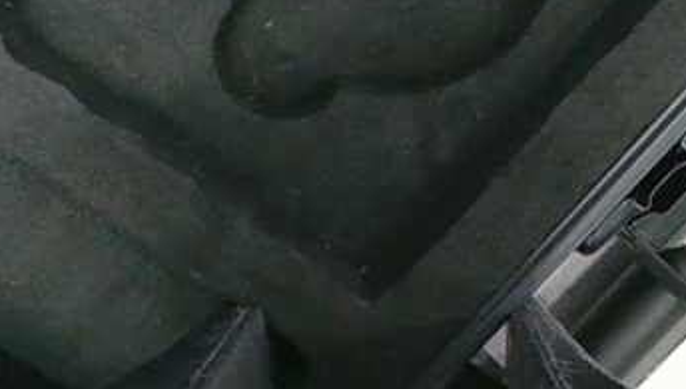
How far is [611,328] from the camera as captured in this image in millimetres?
170

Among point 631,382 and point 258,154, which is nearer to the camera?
point 258,154

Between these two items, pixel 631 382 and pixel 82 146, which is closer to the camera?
pixel 82 146

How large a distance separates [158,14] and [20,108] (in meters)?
0.02

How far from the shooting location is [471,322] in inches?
5.12

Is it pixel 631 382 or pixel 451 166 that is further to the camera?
pixel 631 382

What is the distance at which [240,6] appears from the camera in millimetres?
126

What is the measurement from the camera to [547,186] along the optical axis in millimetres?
126

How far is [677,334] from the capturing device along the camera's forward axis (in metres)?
0.17

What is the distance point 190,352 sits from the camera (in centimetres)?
11.2

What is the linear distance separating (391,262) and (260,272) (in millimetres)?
20

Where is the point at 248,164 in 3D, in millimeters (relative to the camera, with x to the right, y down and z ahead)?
(-14, -4, 129)

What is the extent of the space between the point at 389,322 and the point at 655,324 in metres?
0.07

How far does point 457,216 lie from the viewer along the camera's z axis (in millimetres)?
128

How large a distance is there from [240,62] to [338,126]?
0.02 meters

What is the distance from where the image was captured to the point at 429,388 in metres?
0.13

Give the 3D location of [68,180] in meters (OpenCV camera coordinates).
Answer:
(-0.037, -0.002, 0.122)

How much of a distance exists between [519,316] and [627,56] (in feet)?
0.13

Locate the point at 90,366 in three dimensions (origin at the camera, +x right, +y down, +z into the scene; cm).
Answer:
(-4.2, 2.9, 14.8)

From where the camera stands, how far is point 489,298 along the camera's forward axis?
129 mm
